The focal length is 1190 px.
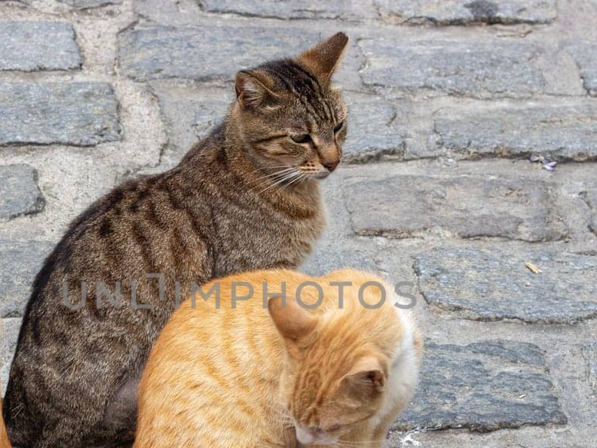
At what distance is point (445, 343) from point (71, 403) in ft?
4.18

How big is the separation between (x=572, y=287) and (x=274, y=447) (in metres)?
1.51

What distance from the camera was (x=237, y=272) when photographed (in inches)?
151

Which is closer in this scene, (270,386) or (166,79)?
(270,386)

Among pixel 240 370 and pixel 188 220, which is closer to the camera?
pixel 240 370

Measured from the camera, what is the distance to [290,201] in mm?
4046

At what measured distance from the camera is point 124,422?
11.3ft

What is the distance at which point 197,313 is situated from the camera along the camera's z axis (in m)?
3.35

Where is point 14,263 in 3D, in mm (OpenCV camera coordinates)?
(-990, 138, 4097)

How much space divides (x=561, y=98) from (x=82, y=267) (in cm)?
248

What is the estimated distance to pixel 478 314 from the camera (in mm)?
4069

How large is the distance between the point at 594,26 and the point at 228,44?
1.71 metres

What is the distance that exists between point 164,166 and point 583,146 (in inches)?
66.5

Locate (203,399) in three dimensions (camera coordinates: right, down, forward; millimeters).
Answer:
(-253, 466, 3136)

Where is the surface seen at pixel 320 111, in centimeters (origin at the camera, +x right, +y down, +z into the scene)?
(8, -39, 414)

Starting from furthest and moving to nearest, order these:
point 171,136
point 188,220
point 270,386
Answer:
point 171,136 > point 188,220 > point 270,386

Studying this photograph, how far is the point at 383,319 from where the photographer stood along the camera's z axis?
3.11m

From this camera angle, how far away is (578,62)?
17.6ft

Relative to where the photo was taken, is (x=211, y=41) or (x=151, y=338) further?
(x=211, y=41)

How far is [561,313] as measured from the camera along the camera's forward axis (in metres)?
4.09

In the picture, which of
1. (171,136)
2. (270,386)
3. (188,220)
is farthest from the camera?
(171,136)

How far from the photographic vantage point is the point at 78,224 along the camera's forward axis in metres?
3.72

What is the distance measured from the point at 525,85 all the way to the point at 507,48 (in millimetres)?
284
